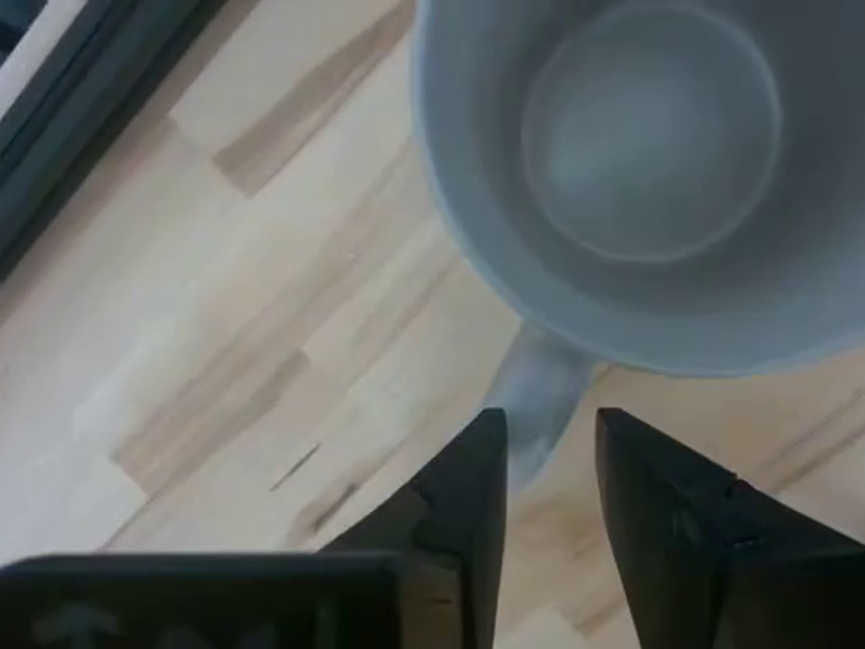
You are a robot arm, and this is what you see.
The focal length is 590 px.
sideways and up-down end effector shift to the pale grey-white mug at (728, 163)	6 cm right, 4 cm up
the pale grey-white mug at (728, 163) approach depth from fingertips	9 cm
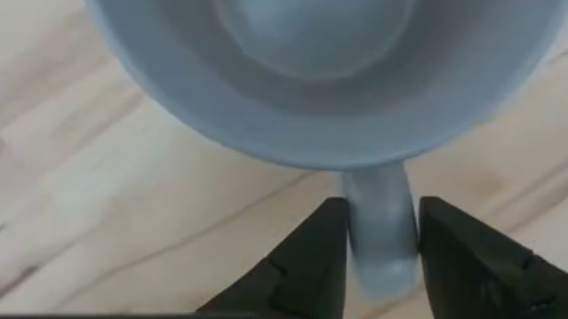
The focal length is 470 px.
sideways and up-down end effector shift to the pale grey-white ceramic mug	2 cm left, 4 cm up
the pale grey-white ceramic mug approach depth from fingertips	7 cm
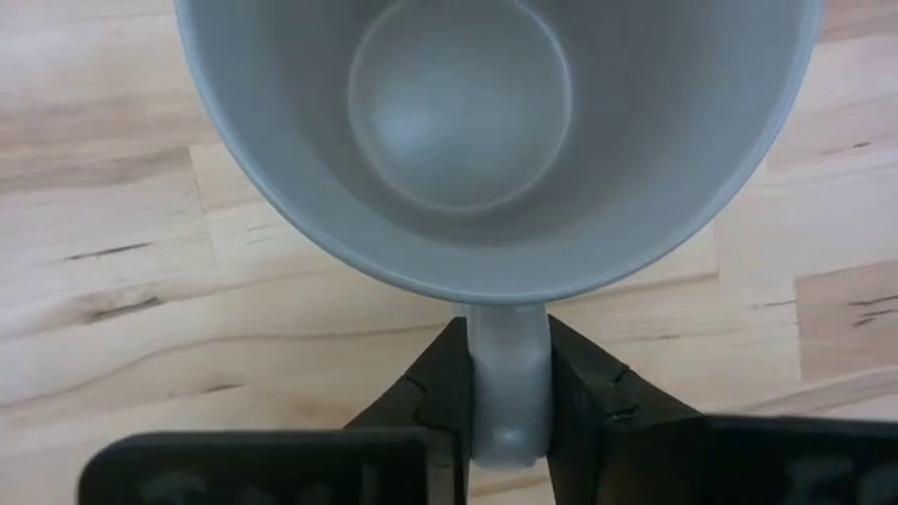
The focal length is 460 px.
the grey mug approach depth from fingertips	5 cm
